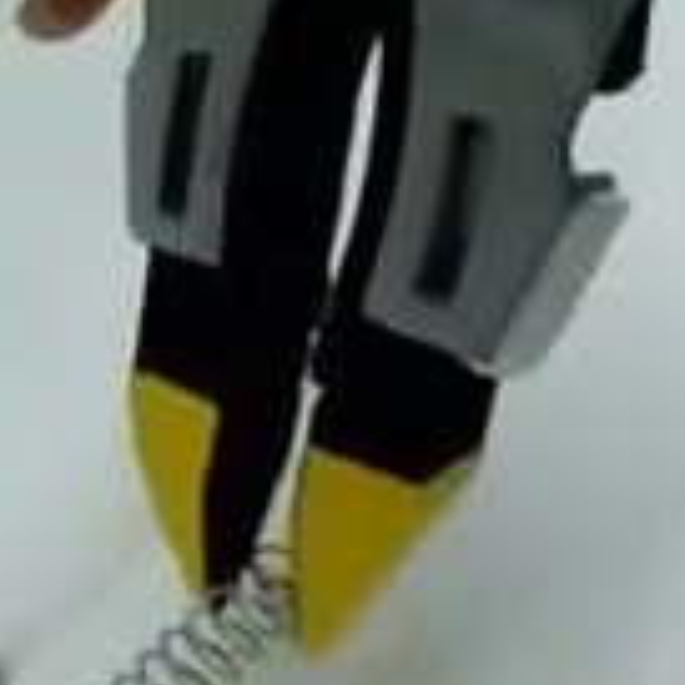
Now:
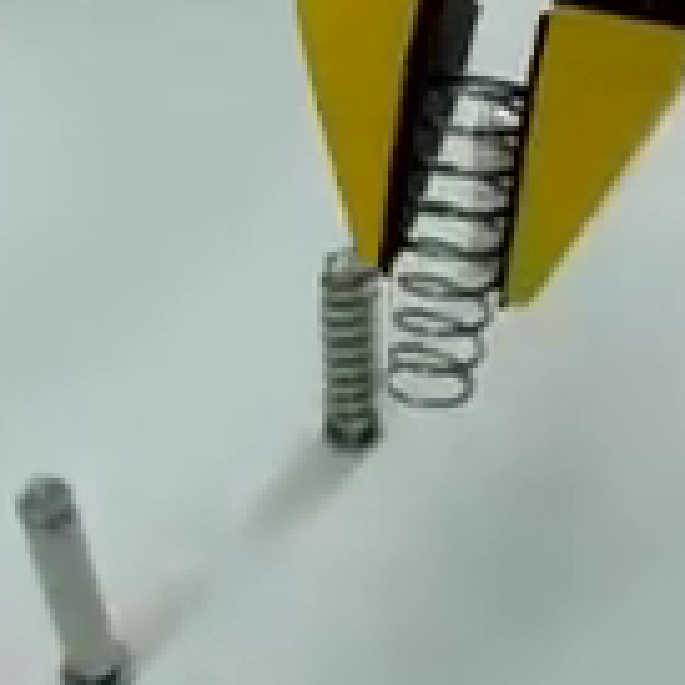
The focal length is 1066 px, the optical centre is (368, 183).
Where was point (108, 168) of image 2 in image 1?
[10, 167]
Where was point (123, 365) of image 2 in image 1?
[16, 368]
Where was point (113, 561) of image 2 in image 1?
out of view
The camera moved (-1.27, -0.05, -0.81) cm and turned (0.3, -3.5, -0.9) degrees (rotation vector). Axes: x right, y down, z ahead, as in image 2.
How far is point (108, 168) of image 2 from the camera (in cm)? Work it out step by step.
Match in image 1: (10, 167)
Lens distortion: too large to triangulate
Estimated depth ≈ 45.3 cm
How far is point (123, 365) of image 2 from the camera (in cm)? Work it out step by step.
Match in image 1: (16, 368)
Lens distortion: too large to triangulate
Estimated depth ≈ 32.3 cm
